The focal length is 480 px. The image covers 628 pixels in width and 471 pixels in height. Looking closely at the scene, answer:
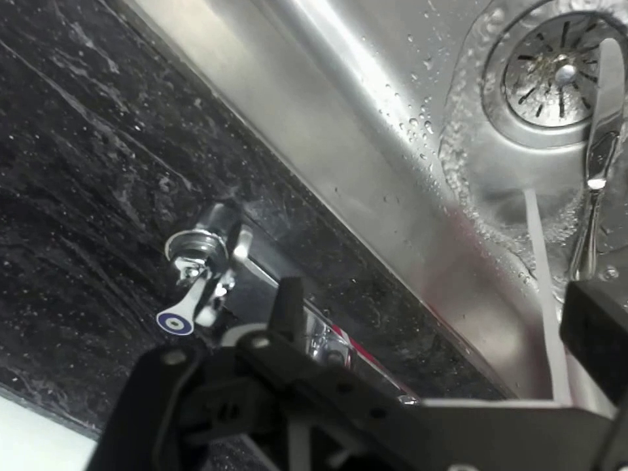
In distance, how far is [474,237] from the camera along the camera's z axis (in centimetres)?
40.7

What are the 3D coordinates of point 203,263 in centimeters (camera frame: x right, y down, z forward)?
(-5.6, 1.4, 25.0)

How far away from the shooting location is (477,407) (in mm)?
94

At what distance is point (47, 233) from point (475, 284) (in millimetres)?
310

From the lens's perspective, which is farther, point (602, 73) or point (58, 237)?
point (602, 73)

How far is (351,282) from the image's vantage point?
11.44 inches

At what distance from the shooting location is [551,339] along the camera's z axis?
0.284m

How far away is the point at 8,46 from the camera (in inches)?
8.82

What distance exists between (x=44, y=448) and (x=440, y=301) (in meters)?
0.241

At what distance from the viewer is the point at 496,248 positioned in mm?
417

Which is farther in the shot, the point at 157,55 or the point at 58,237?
the point at 58,237

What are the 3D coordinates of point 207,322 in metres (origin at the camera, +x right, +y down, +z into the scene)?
(-0.053, 0.044, 0.245)

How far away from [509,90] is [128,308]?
0.292 m

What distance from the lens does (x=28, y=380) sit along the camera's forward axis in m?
0.240

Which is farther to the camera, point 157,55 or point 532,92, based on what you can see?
point 532,92

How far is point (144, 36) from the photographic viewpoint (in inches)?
8.30

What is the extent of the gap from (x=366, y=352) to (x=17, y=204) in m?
0.225
